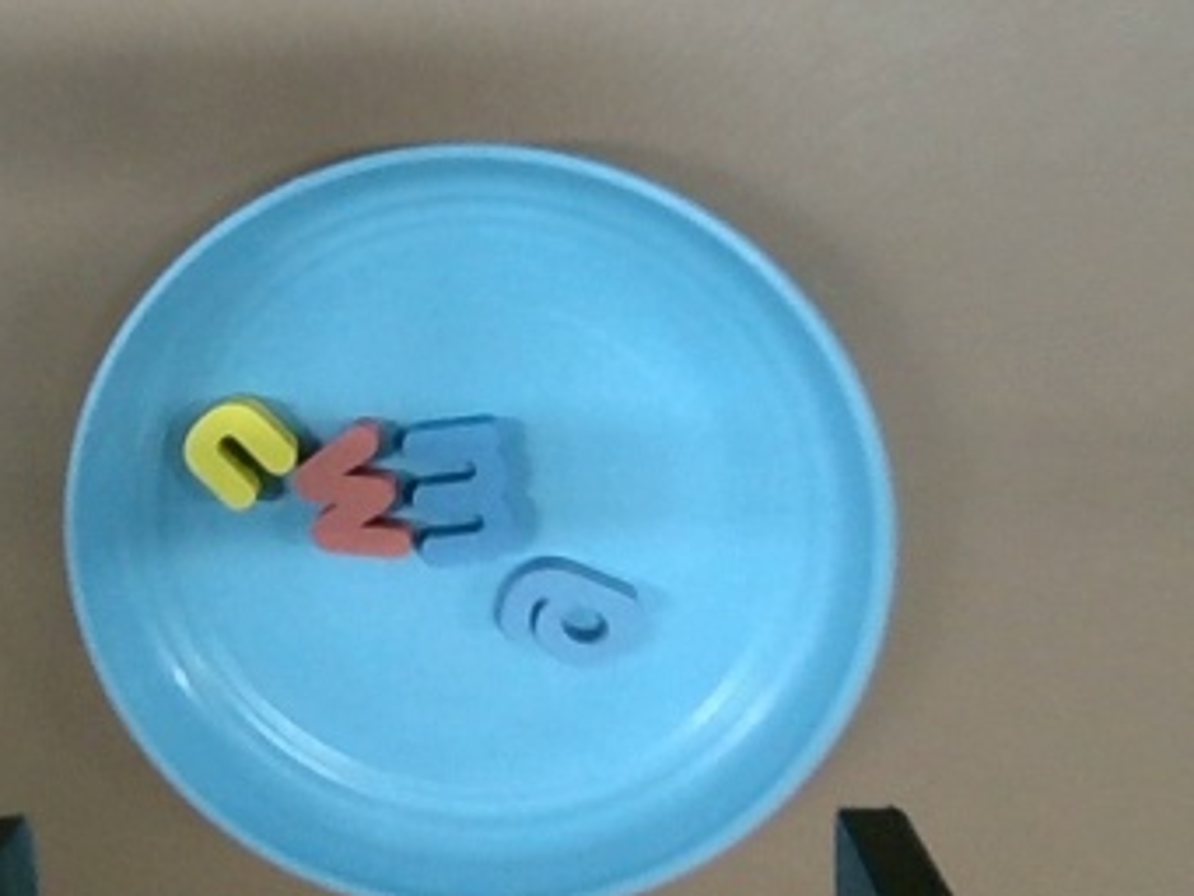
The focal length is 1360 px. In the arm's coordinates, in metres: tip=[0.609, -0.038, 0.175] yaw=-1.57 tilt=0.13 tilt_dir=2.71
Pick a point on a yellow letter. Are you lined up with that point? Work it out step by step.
Yellow letter: pixel (239, 456)
Going straight down, the gripper lands at: (517, 411)
Error right in the image ~ -0.069 m
Error up in the image ~ -0.011 m
Image right, in the arm's axes = (cos(yaw), sin(yaw)) = (cos(-1.57), sin(-1.57)) = (0.001, -1.000)
Image up, in the arm's axes = (-sin(yaw), cos(yaw)) = (1.000, 0.001)
Move = error right * image right + error up * image up = -0.069 * (0.001, -1.000) + (-0.011) * (1.000, 0.001) = (-0.011, 0.069) m
New position = tip + move = (0.609, -0.038) + (-0.011, 0.069) = (0.598, 0.031) m
Distance to move = sqrt((-0.011)**2 + 0.069**2) = 0.070 m
Lined up (within 0.02 m)? 0.070 >= 0.02, so no
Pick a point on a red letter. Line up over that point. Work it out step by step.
Red letter: pixel (355, 491)
Going straight down, the gripper lands at: (517, 411)
Error right in the image ~ -0.040 m
Error up in the image ~ -0.019 m
Image right, in the arm's axes = (cos(yaw), sin(yaw)) = (cos(-1.57), sin(-1.57)) = (0.001, -1.000)
Image up, in the arm's axes = (-sin(yaw), cos(yaw)) = (1.000, 0.001)
Move = error right * image right + error up * image up = -0.040 * (0.001, -1.000) + (-0.019) * (1.000, 0.001) = (-0.019, 0.040) m
New position = tip + move = (0.609, -0.038) + (-0.019, 0.040) = (0.590, 0.002) m
Distance to move = sqrt((-0.019)**2 + 0.040**2) = 0.044 m
Lined up before the move (within 0.02 m)? 0.044 >= 0.02, so no
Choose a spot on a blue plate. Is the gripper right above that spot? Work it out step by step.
Blue plate: pixel (453, 754)
Going straight down, the gripper lands at: (517, 411)
Error right in the image ~ -0.018 m
Error up in the image ~ -0.093 m
Image right, in the arm's axes = (cos(yaw), sin(yaw)) = (cos(-1.57), sin(-1.57)) = (0.001, -1.000)
Image up, in the arm's axes = (-sin(yaw), cos(yaw)) = (1.000, 0.001)
Move = error right * image right + error up * image up = -0.018 * (0.001, -1.000) + (-0.093) * (1.000, 0.001) = (-0.093, 0.018) m
New position = tip + move = (0.609, -0.038) + (-0.093, 0.018) = (0.516, -0.020) m
Distance to move = sqrt((-0.093)**2 + 0.018**2) = 0.095 m
Lined up (within 0.02 m)? 0.095 >= 0.02, so no
